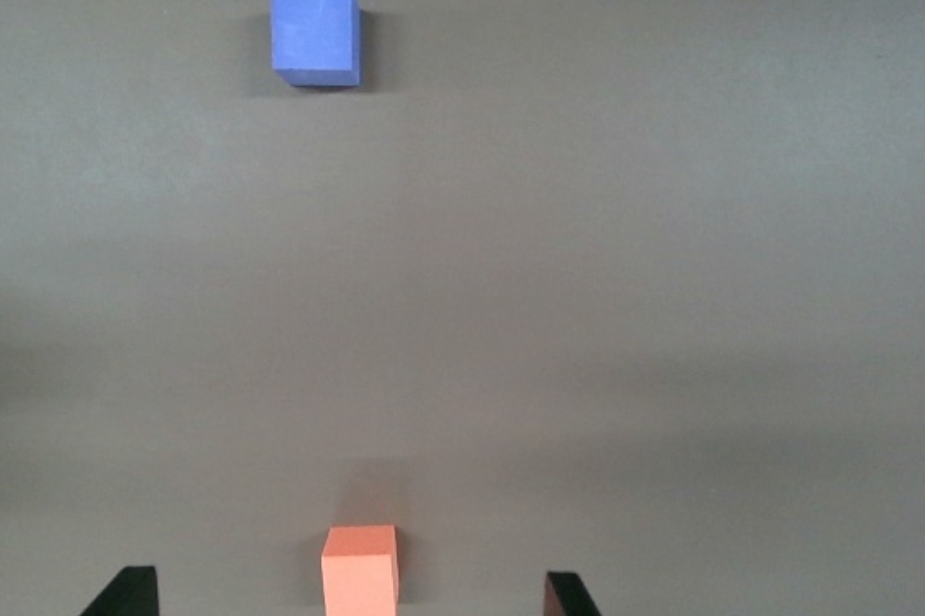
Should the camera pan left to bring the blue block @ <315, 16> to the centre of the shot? Yes
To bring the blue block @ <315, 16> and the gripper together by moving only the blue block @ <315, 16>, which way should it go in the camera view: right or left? Right
